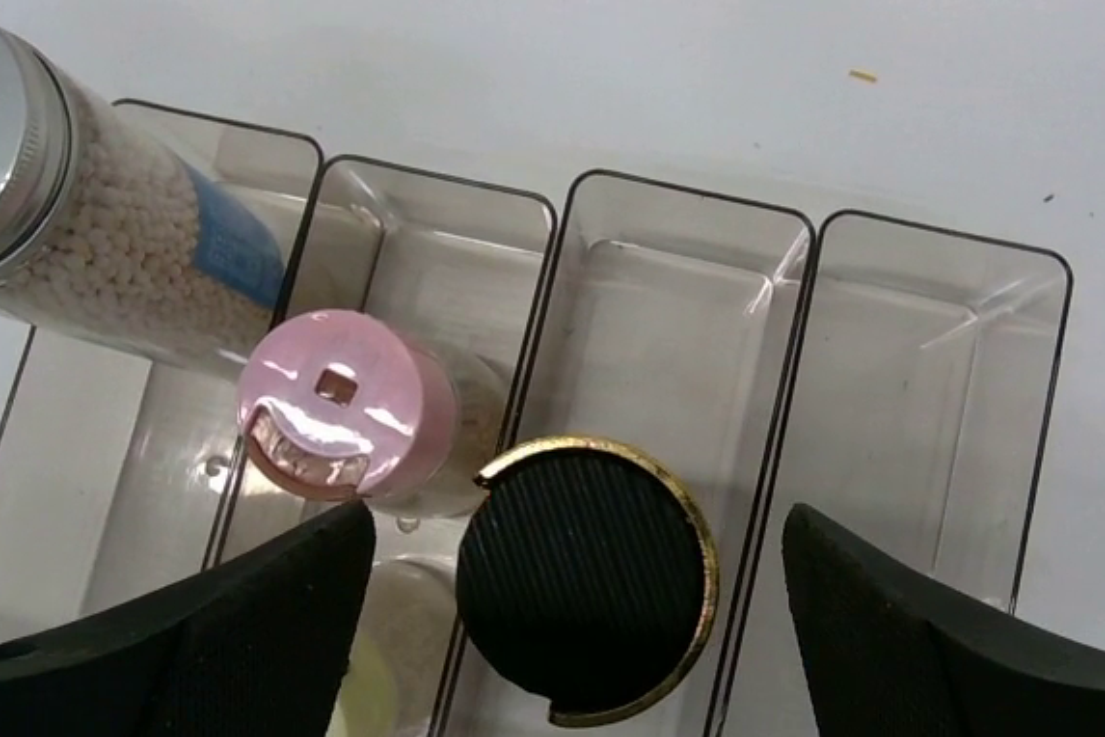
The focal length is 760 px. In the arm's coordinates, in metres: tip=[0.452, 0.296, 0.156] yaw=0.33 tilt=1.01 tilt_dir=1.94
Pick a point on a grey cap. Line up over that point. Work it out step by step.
Grey cap: pixel (20, 118)
Going straight down, the gripper lands at: (575, 520)
Offset right in the picture ≈ -0.108 m
Offset up in the picture ≈ 0.078 m
Picture right, in the arm's axes = (cos(yaw), sin(yaw)) = (cos(0.33), sin(0.33)) = (0.946, 0.324)
Picture up, in the arm's axes = (-sin(yaw), cos(yaw)) = (-0.324, 0.946)
Move = offset right × picture right + offset up × picture up = -0.108 × (0.946, 0.324) + 0.078 × (-0.324, 0.946) = (-0.127, 0.039) m
Target = tip + move = (0.452, 0.296) + (-0.127, 0.039) = (0.325, 0.335) m
Length of the move = √((-0.127)² + 0.039²) = 0.133 m
Lined up before the move (within 0.02 m)? 0.133 ≥ 0.02, so no
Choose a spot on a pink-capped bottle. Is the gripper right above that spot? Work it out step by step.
Pink-capped bottle: pixel (350, 409)
Going straight down, the gripper lands at: (575, 520)
Offset right in the picture ≈ -0.058 m
Offset up in the picture ≈ 0.026 m
Picture right, in the arm's axes = (cos(yaw), sin(yaw)) = (cos(0.33), sin(0.33)) = (0.946, 0.324)
Picture up, in the arm's axes = (-sin(yaw), cos(yaw)) = (-0.324, 0.946)
Move = offset right × picture right + offset up × picture up = -0.058 × (0.946, 0.324) + 0.026 × (-0.324, 0.946) = (-0.063, 0.006) m
Target = tip + move = (0.452, 0.296) + (-0.063, 0.006) = (0.389, 0.302) m
Length of the move = √((-0.063)² + 0.006²) = 0.063 m
Lined up (within 0.02 m)? 0.063 ≥ 0.02, so no
